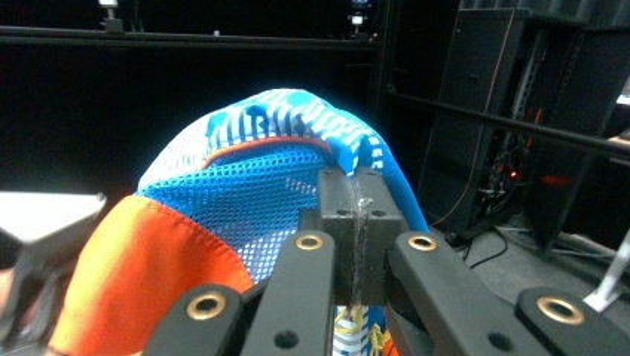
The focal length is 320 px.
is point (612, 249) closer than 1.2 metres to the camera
nope
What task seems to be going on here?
A gripper seems to be holding up or handling a colourful fabric item.
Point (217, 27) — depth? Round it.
It's 1.1 metres away.
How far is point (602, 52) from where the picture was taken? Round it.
1.4 metres from the camera.
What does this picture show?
A dark gripper is closed on a soft fabric item with blue mesh, blue and white patterned parts and an orange section, with dark equipment and cables in the background.
